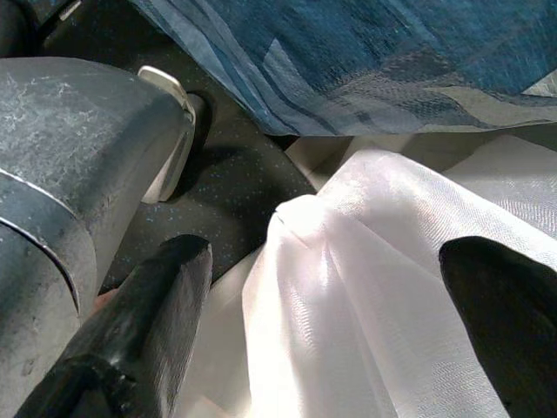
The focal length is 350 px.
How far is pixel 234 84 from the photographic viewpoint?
300 mm

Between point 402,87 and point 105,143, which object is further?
point 402,87

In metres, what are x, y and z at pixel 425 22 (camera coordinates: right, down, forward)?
(0.046, -0.058, 0.112)

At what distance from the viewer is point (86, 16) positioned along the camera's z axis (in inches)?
19.26

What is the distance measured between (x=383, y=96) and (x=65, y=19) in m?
0.507

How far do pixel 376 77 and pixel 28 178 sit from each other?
0.132m

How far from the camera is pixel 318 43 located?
6.00 inches

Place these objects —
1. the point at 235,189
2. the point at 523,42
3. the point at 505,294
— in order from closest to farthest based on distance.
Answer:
the point at 505,294
the point at 523,42
the point at 235,189

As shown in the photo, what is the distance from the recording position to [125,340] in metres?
0.057

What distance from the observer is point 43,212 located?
0.282 feet

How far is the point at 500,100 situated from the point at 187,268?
12.6 centimetres

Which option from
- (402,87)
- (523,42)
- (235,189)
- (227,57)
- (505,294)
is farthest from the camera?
(235,189)

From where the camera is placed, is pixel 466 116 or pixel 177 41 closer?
pixel 466 116

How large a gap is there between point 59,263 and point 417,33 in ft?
0.416

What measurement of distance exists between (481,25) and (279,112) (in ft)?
0.554

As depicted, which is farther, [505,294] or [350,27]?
[350,27]

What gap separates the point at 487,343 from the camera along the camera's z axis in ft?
0.263

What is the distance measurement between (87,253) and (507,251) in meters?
0.109

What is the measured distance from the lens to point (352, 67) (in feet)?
0.502

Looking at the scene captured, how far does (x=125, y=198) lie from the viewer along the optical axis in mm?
129

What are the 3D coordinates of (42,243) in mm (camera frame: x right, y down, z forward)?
(-56, 9, 83)

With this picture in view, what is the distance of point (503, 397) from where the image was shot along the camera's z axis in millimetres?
76

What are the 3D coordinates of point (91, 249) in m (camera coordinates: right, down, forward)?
(-0.055, 0.013, 0.103)
